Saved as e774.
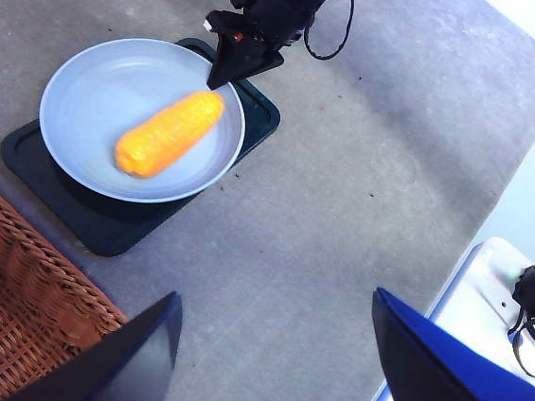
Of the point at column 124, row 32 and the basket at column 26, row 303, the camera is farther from the point at column 124, row 32.
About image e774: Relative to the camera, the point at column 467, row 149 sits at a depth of 61 cm.
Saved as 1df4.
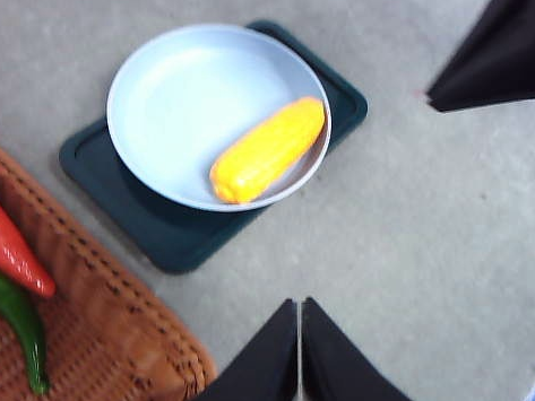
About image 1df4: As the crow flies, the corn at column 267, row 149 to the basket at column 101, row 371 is 22 cm.
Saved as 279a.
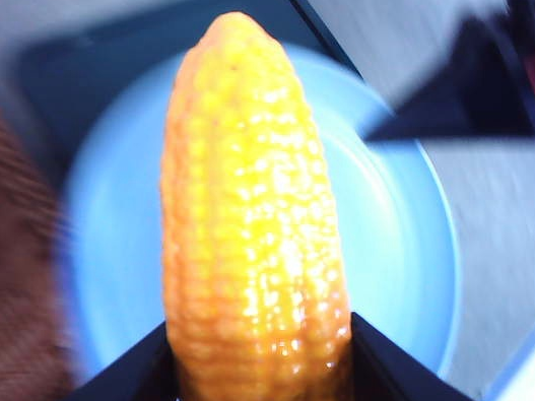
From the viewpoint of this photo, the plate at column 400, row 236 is 34 cm away.
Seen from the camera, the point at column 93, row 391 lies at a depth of 8 cm.
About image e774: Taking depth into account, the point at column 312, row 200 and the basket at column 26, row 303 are 30 cm apart.
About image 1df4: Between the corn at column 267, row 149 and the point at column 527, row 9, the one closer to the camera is the point at column 527, row 9.
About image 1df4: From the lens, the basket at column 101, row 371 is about 39 cm away.
